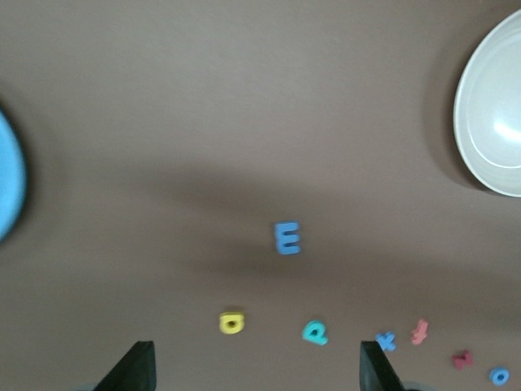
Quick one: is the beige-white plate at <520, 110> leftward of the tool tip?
No
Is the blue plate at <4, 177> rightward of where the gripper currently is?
No
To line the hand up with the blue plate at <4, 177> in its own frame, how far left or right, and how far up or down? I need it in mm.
The gripper should go 249 millimeters to the left and 85 millimeters up.
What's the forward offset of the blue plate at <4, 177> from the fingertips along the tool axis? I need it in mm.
About 166 millimeters, forward only.
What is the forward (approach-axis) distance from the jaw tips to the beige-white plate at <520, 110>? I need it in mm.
Around 240 millimeters to go.
